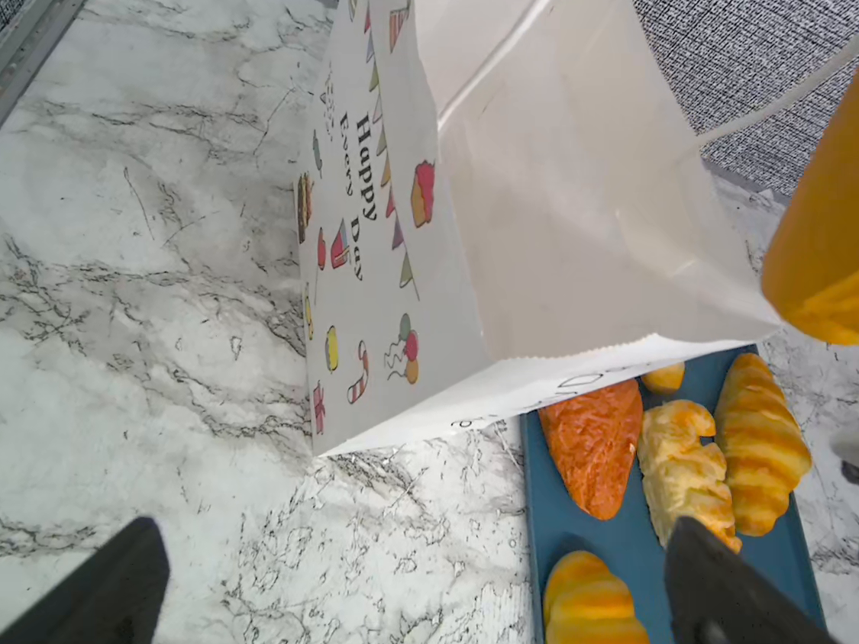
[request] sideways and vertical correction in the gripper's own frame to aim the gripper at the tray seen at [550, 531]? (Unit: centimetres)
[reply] 11.0 centimetres right, then 26.3 centimetres down
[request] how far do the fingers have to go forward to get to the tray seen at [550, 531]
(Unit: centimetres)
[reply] 19.7 centimetres
